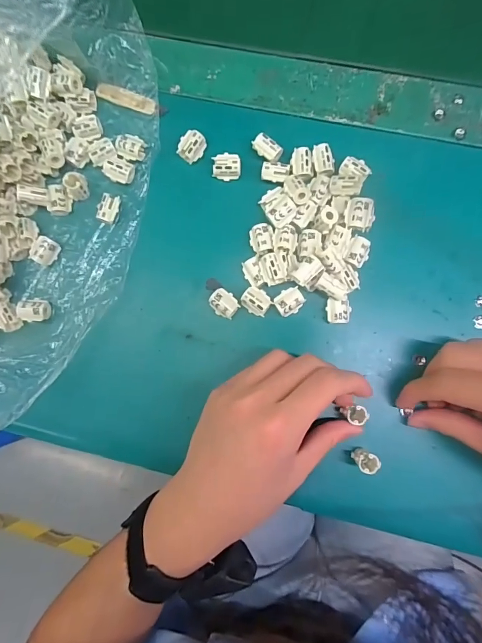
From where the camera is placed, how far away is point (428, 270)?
0.981ft

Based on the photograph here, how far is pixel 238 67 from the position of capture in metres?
0.319

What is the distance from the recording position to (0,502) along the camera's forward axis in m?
1.085

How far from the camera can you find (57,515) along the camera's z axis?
1.174 meters

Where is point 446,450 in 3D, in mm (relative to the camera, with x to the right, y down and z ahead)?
(153, 96, 283)

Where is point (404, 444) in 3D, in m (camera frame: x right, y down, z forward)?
(0.126, 0.095, 0.293)

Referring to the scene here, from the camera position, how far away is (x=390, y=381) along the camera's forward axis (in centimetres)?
29.6

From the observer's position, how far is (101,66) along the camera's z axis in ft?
0.950

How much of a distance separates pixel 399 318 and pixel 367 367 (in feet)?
0.151

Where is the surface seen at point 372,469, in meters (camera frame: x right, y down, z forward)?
(0.093, 0.105, 0.271)

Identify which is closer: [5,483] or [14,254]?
[14,254]

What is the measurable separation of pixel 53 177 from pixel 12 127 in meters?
0.046

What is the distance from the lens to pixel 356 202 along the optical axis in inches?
11.06

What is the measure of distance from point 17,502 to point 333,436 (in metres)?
1.195

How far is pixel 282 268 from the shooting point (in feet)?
0.943

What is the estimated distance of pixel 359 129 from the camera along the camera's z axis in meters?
0.310

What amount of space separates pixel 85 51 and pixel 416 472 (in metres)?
0.398

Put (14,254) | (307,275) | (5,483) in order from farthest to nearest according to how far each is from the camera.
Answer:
(5,483)
(14,254)
(307,275)

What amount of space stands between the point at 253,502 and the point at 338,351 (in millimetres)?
128

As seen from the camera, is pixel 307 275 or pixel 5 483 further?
pixel 5 483

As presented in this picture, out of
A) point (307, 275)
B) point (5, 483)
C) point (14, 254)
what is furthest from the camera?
point (5, 483)

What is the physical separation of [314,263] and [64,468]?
121.7 centimetres
